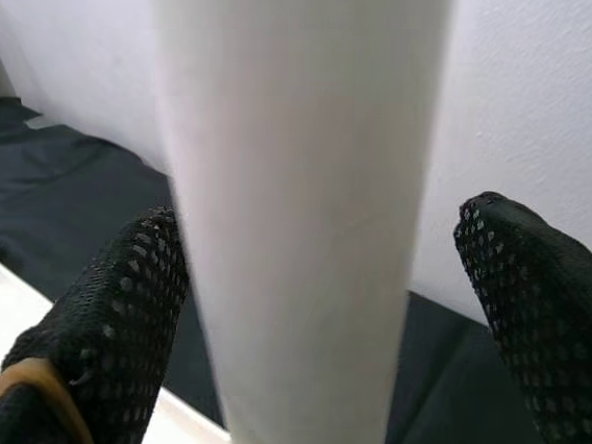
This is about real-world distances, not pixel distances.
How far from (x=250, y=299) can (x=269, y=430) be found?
1.17 inches

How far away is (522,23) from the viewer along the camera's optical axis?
0.230m

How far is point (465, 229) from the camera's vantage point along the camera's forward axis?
9.4cm

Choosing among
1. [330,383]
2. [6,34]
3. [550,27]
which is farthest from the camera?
[6,34]

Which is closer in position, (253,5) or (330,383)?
(253,5)

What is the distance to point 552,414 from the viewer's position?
0.064 metres

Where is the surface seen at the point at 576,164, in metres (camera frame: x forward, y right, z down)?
(0.250, 0.169, -0.035)

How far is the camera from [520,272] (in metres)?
0.074

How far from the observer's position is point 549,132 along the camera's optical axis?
0.250 meters

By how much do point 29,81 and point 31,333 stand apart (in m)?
0.929

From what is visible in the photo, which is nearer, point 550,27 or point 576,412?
point 576,412

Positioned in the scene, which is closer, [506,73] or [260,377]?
[260,377]

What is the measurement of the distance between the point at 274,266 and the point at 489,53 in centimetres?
24.6

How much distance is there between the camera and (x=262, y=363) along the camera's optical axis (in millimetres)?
69

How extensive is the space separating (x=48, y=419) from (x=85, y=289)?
0.018 meters

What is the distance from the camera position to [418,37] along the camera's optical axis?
0.220 feet

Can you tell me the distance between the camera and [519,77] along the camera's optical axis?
24.4cm

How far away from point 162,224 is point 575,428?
74 mm

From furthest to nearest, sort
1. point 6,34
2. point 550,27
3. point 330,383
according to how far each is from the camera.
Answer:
point 6,34 > point 550,27 > point 330,383

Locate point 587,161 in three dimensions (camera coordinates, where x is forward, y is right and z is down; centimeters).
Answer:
(24.6, 17.2, -3.6)

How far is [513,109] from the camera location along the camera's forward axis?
10.03 inches

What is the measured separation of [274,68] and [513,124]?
25.4cm

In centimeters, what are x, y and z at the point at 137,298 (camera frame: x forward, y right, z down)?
(7.2, -2.7, 1.3)
